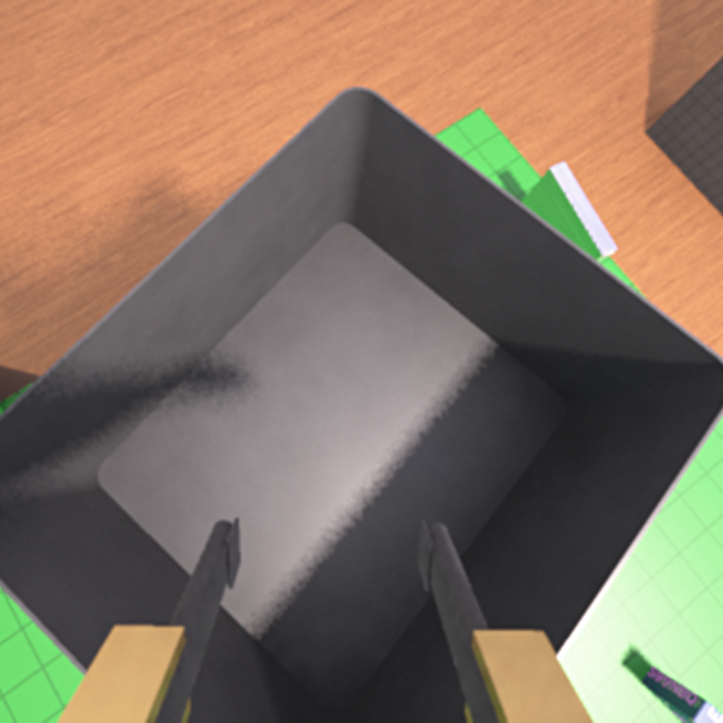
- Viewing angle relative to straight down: 13 deg
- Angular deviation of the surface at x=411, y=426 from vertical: 90 deg
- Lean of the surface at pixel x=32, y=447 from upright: 0 deg
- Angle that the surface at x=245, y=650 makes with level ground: 90 deg
